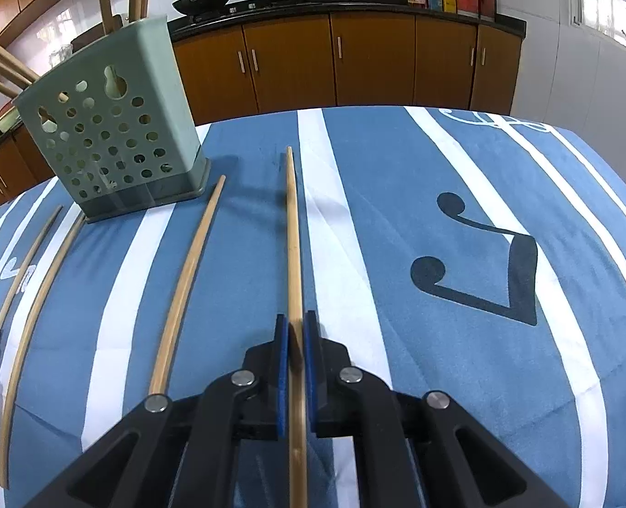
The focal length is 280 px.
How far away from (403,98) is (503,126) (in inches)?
45.58

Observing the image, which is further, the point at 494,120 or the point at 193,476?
the point at 494,120

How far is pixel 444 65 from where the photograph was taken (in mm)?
1076

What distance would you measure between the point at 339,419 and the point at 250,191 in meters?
0.172

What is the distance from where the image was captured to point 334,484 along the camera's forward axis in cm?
8.2

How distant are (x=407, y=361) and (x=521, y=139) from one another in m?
0.322

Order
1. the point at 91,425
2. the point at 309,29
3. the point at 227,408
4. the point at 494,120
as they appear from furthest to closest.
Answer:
the point at 309,29 → the point at 494,120 → the point at 91,425 → the point at 227,408

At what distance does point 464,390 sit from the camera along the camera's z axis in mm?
102

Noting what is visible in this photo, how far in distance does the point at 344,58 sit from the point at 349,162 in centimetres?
116.2

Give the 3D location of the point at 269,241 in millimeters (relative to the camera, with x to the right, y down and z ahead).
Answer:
(-26, -8, 167)

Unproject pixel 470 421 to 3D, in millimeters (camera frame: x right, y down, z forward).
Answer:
(40, 42, 53)

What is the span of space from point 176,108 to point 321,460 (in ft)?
0.724

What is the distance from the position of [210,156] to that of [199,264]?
133 millimetres

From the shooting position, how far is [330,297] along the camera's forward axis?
5.50 inches

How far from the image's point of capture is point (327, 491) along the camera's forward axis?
8.1 cm

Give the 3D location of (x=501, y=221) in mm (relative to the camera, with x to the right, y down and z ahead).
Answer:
(135, -23, 167)

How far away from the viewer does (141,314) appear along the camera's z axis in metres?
0.137

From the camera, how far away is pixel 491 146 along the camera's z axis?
0.787 ft

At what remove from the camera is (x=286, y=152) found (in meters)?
0.230

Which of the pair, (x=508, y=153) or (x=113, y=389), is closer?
(x=113, y=389)

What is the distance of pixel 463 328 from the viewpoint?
4.79 inches

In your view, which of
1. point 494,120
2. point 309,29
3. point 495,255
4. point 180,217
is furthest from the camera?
point 309,29
